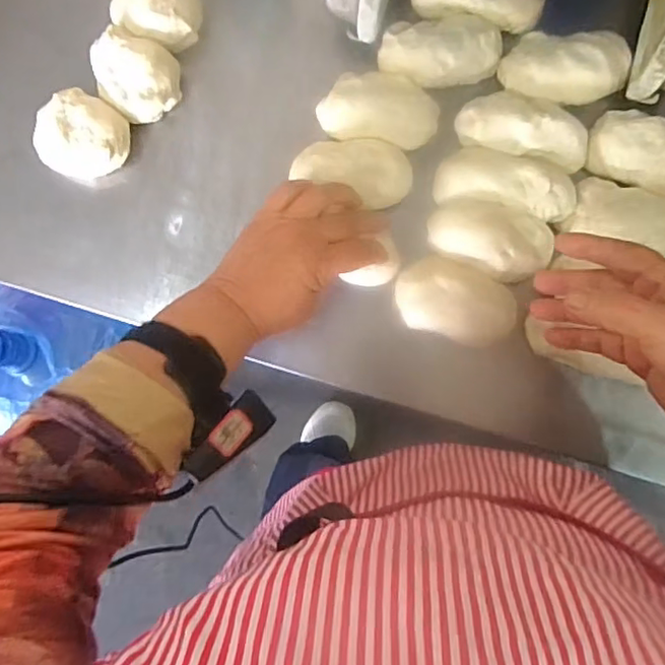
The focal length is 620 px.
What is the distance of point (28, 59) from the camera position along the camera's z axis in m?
0.53

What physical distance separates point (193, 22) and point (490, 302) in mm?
336

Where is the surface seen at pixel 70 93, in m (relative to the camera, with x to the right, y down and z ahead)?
(-0.214, -0.195, 0.484)

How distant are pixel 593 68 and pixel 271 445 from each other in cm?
97.4

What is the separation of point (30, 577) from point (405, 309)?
0.30 meters

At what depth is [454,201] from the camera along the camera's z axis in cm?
48.0

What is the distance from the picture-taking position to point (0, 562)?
271mm

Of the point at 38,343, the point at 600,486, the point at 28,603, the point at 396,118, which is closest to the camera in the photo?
the point at 28,603

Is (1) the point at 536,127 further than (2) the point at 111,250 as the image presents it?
No

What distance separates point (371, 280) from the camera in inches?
18.82

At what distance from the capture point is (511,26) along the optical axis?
1.615 feet

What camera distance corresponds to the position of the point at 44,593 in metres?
0.27

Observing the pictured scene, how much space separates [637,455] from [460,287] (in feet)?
0.64

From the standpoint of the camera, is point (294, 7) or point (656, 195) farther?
point (294, 7)

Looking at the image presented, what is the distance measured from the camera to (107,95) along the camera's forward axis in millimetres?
489

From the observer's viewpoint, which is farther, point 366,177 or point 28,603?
point 366,177

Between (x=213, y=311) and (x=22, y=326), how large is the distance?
60.8 cm

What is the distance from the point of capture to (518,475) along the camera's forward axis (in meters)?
0.41

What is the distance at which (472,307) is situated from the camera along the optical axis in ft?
1.51

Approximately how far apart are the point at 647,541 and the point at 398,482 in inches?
5.93

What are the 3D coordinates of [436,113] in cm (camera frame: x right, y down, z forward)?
(8.3, -17.6, 48.7)

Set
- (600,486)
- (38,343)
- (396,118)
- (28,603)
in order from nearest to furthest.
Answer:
1. (28,603)
2. (600,486)
3. (396,118)
4. (38,343)

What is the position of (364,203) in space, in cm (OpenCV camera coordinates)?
(2.4, -9.8, 46.3)
